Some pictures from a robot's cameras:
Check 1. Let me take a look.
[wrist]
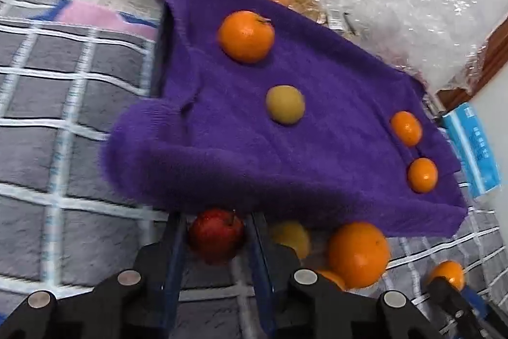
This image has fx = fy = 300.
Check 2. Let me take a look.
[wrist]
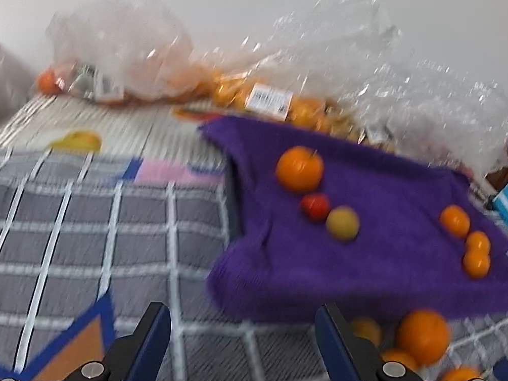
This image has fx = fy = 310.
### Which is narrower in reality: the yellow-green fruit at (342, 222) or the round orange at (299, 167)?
the yellow-green fruit

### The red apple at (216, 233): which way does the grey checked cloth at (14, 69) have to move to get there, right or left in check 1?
right

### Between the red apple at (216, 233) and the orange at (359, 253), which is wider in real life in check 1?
the orange

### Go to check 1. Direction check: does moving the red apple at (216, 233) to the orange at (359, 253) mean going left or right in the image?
right

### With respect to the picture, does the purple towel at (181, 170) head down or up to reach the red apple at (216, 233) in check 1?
down

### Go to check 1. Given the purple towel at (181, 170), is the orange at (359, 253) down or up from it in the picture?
down

